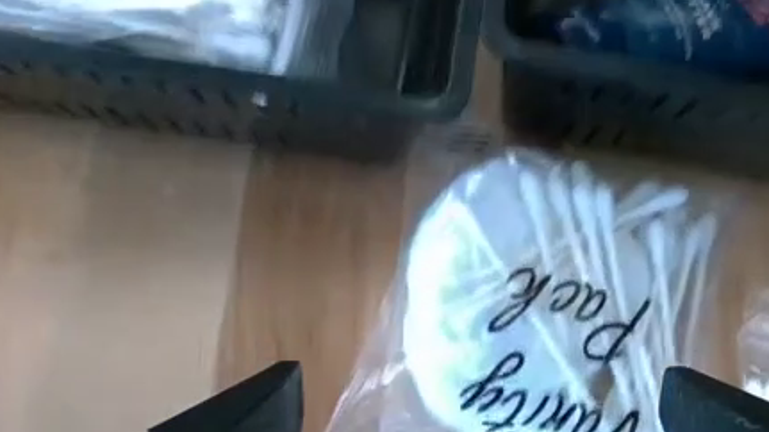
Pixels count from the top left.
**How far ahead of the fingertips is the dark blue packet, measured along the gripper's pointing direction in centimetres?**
8.1 cm

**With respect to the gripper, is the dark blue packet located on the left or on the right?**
right

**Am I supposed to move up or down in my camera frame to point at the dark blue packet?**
up

